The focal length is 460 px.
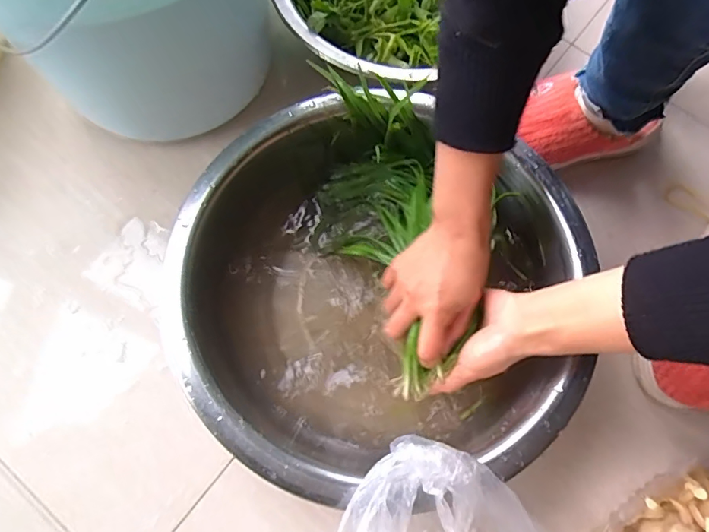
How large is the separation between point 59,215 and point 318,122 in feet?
1.035

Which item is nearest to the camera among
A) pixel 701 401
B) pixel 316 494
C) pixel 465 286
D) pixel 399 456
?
pixel 399 456

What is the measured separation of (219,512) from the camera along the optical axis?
0.432 m

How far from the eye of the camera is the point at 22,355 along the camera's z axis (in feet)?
1.536

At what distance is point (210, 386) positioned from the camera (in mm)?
360

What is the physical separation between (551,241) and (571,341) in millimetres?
121

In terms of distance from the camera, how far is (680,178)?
0.546 metres

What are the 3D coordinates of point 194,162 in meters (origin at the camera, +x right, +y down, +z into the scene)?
(-0.185, -0.120, 0.537)

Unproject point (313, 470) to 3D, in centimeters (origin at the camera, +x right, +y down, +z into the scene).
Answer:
(-3.0, 15.1, 34.3)

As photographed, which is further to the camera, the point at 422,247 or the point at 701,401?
the point at 701,401

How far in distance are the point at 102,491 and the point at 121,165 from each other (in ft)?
1.130

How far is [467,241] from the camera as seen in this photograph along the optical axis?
376 mm

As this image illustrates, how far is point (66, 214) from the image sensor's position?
0.523 metres

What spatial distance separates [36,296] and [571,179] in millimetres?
618

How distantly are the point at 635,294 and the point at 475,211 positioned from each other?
125mm

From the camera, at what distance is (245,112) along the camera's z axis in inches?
21.81

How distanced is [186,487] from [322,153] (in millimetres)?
354

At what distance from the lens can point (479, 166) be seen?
34.9 cm

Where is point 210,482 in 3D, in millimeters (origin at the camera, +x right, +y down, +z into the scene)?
(-137, 206, 441)

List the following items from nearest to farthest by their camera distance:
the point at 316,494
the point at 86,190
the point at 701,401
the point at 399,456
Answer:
the point at 399,456
the point at 316,494
the point at 701,401
the point at 86,190

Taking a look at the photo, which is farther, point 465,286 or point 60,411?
point 60,411

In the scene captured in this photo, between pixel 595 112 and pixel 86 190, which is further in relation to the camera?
pixel 86 190

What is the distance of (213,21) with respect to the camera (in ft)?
1.423
